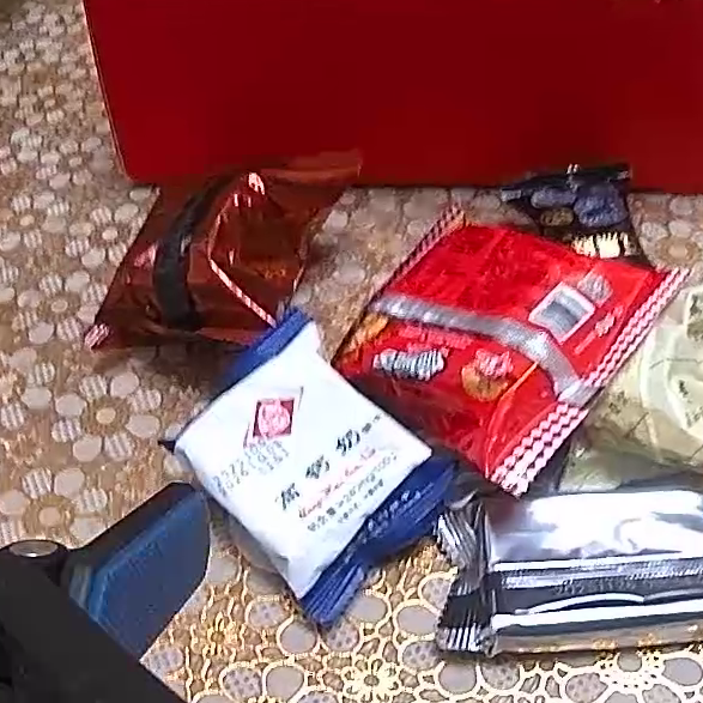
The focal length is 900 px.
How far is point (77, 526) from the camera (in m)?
0.28
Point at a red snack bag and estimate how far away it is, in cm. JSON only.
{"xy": [495, 334], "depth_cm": 27.5}
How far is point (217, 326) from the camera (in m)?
0.30
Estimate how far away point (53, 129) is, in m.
0.44
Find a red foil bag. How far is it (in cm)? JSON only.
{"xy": [216, 259], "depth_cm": 30.1}
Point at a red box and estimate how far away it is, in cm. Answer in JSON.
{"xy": [468, 5], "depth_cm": 32.6}
